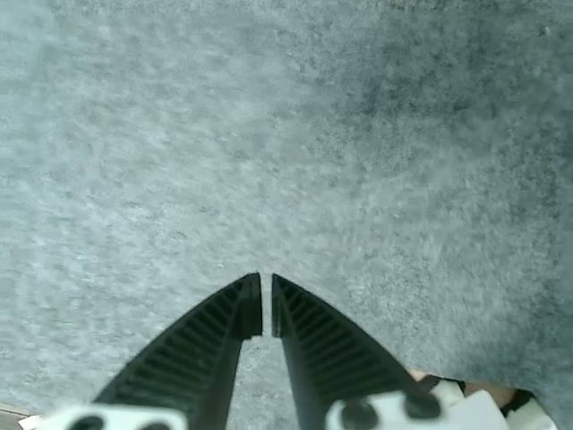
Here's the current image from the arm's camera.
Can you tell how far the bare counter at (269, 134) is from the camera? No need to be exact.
8in.
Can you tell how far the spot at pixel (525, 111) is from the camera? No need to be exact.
8in.
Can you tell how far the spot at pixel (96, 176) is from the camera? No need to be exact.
9in.
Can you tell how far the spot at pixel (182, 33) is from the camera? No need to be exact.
8in.
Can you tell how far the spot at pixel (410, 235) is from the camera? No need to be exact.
9in.
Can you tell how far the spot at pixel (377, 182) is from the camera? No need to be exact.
8in.
